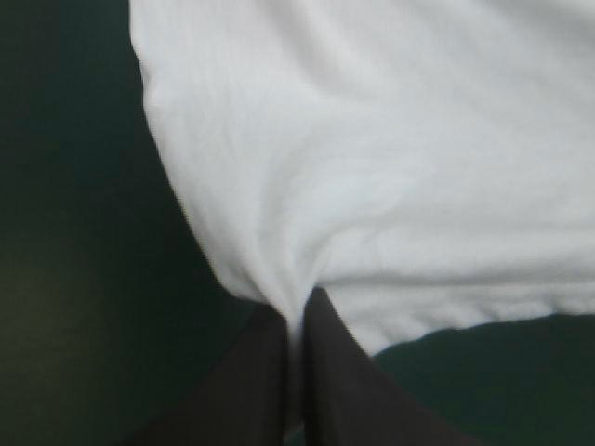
The surface at (363, 358) lies at roughly 8.2 centimetres from the camera.
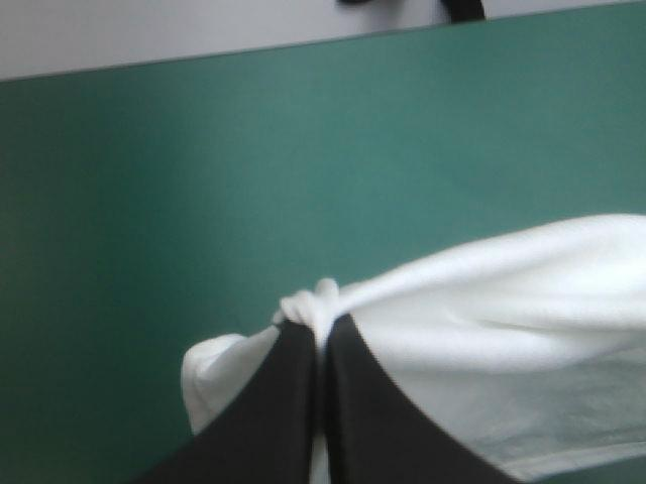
The surface at (262, 270) lies at roughly 46.0 centimetres from the camera.
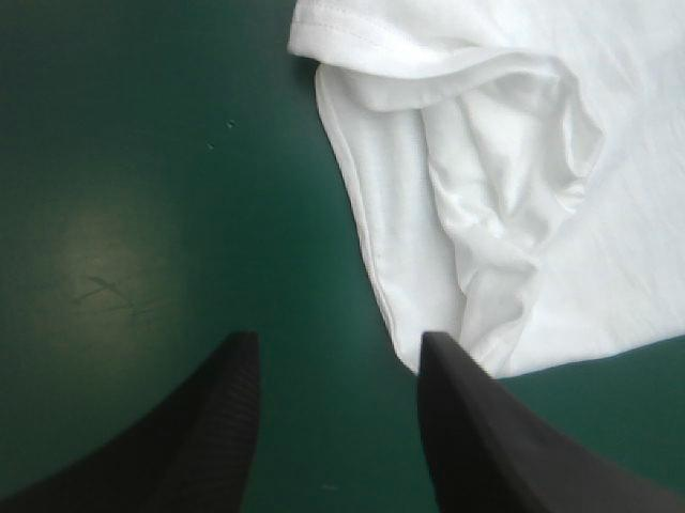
The rumpled sleeve at (503, 182) lies at roughly 24.4 centimetres from the camera.
